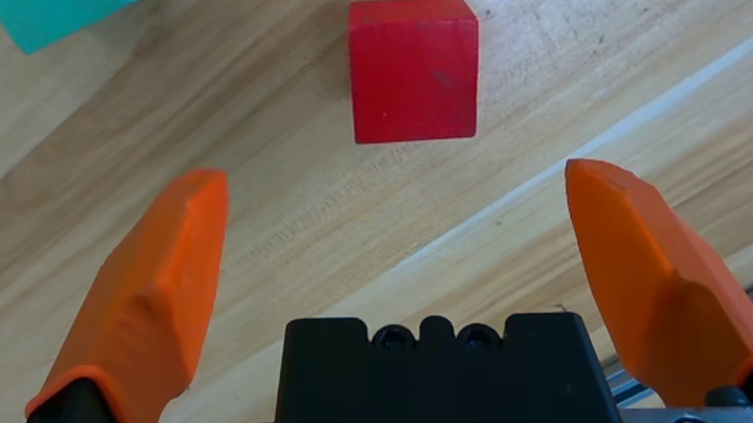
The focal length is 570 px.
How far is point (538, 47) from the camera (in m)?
0.21
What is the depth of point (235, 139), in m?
0.23
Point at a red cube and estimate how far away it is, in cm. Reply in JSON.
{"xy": [414, 47], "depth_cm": 17.4}
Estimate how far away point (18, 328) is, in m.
0.27
